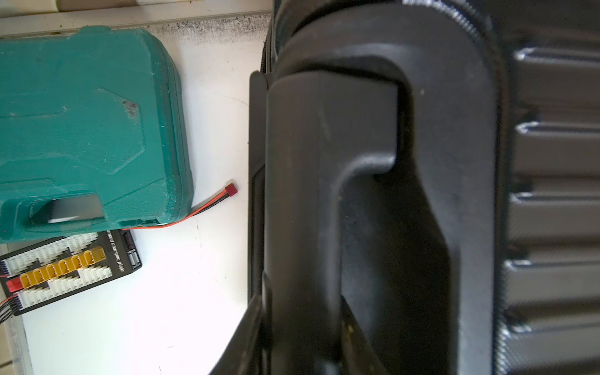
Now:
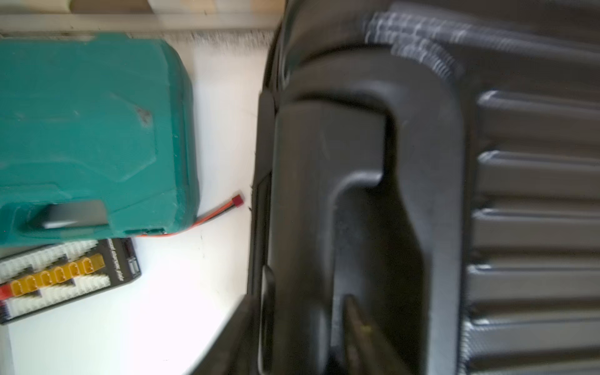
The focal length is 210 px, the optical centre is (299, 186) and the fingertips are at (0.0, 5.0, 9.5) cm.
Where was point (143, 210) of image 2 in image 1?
[135, 201]
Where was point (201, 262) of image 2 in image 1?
[200, 252]
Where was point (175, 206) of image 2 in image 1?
[166, 196]
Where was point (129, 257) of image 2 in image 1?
[128, 248]
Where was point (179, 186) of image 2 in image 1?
[169, 176]
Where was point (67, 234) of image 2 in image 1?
[66, 228]
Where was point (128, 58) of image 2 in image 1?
[112, 51]
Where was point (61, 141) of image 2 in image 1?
[53, 137]
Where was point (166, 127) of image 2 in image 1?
[152, 117]
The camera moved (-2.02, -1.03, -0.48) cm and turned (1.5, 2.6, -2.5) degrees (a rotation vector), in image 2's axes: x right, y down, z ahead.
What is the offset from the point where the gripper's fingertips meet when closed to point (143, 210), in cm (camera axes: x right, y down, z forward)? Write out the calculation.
Match in image 1: (135, 201)
Lens distortion: small
With the camera's turn undone = (135, 201) rotated by (-1.5, -2.6, 2.5) degrees = (118, 200)
Shift in x = 118 - 143 = -25 px
Pixels from centre = 118 - 299 = -181 px
Depth = (focal length * move right - pixels from centre * move ahead) / shift = (210 * (-2.02) - (-181) * (-0.48)) / (-25) = (-424.2 - 86.88) / (-25) = -511.08 / (-25) = 20.4 cm
Right of the camera = (x - centre x) * depth / focal length = (143 - 299) * 20.4 / 210 = -15.2 cm
Down from the camera = (y - centre y) * depth / focal length = (210 - 186) * 20.4 / 210 = 2.3 cm
Offset = (right, down, depth) - fingertips = (-15.2, 2.3, 20.4) - (0.0, 5.0, 9.5) = (-15.2, -2.7, 10.9) cm
Is that point where the fingertips would close? no
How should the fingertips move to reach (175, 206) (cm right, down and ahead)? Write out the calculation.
Match in image 1: (166, 196)
Lens distortion: small
With the camera's turn undone = (166, 196) rotated by (-1.5, -2.6, 2.5) degrees = (152, 196)
Shift in x = 152 - 175 = -23 px
Pixels from centre = 152 - 299 = -147 px
Depth = (focal length * move right - pixels from centre * move ahead) / shift = (210 * (-2.02) - (-147) * (-0.48)) / (-23) = (-424.2 - 70.56) / (-23) = -494.76 / (-23) = 21.5 cm
Right of the camera = (x - centre x) * depth / focal length = (175 - 299) * 21.5 / 210 = -12.7 cm
Down from the camera = (y - centre y) * depth / focal length = (206 - 186) * 21.5 / 210 = 2.0 cm
Offset = (right, down, depth) - fingertips = (-12.7, 2.0, 21.5) - (0.0, 5.0, 9.5) = (-12.7, -3.0, 12.0) cm
Is that point where the fingertips would close? no
